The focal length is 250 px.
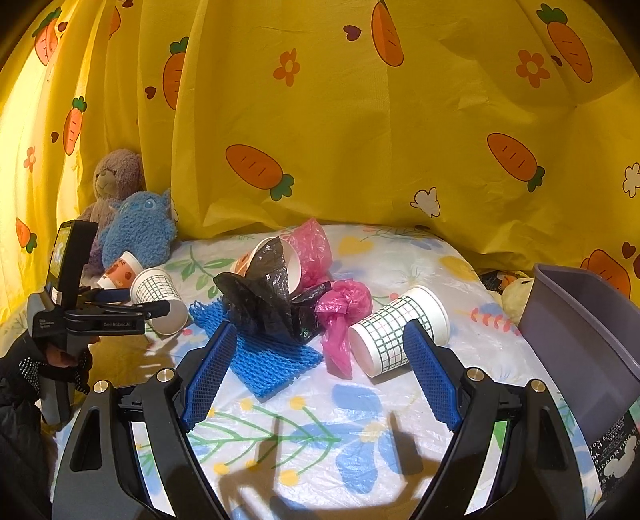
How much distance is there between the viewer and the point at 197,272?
1.312 feet

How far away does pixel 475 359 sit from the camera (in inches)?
7.99

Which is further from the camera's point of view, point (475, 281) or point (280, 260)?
point (475, 281)

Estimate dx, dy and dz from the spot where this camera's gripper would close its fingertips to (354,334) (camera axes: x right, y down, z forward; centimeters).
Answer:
(3.0, 2.6, 7.7)

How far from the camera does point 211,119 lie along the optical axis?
0.395 metres

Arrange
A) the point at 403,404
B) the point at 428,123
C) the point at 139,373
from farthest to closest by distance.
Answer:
the point at 428,123, the point at 139,373, the point at 403,404

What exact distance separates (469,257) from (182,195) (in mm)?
622

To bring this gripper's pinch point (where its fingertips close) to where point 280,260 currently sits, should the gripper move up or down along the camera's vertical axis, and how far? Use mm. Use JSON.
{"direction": "up", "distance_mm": 38}

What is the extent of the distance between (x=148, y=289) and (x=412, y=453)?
32.2 cm

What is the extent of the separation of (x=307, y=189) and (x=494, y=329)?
41.2 centimetres

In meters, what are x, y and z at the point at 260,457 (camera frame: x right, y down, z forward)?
(-0.043, 0.146, 0.138)

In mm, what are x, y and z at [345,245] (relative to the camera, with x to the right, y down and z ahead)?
(49, -29, 435)

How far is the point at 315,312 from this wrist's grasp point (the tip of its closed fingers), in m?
0.136

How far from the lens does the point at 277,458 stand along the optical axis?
13.8cm

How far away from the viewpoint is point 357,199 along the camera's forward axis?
448mm

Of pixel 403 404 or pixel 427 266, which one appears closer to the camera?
pixel 403 404

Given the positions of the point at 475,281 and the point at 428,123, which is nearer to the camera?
the point at 475,281

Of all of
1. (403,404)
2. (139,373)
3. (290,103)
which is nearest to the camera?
(403,404)

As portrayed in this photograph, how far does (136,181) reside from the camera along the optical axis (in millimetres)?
504

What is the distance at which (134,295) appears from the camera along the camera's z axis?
0.821ft

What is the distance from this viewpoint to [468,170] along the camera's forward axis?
40.6 centimetres

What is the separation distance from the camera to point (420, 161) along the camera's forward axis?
0.364 meters

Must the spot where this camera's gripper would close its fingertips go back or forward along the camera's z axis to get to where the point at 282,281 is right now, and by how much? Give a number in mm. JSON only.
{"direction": "forward", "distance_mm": 75}

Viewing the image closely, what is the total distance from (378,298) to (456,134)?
36.3 cm

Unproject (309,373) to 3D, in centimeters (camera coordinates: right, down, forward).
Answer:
(-0.8, 10.4, 21.5)

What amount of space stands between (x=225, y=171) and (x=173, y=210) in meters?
0.147

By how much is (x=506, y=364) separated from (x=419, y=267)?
200mm
